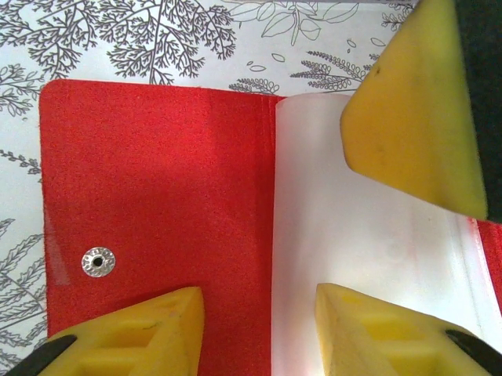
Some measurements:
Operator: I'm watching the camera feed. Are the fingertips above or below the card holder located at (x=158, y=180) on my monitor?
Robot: Below.
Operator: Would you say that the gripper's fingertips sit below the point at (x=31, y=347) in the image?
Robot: No.
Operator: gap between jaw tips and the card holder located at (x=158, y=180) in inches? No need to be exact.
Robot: 2 inches.
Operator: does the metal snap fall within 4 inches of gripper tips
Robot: Yes.
